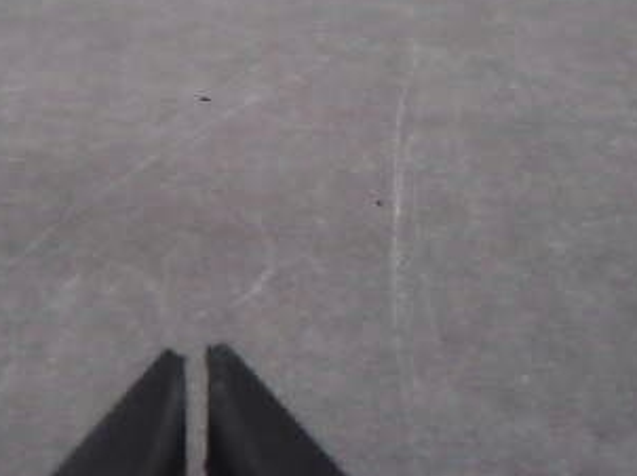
distance camera the surface at (169, 274)
a. 69.8 cm
b. 7.9 cm
c. 16.4 cm
d. 33.8 cm
d. 33.8 cm
Out of the surface at (547, 451) and the surface at (239, 407), which one is the farther away?
a. the surface at (239, 407)
b. the surface at (547, 451)
b. the surface at (547, 451)
how far away is the surface at (545, 470) from the camera in this shot
a. 28.9 cm
b. 59.2 cm
a. 28.9 cm
For the surface at (148, 87) and the surface at (486, 453), whose distance to the camera is larger?
a. the surface at (486, 453)
b. the surface at (148, 87)
b. the surface at (148, 87)
what is distance of the surface at (604, 93) to the camera
a. 27.3 cm
b. 49.9 cm
b. 49.9 cm
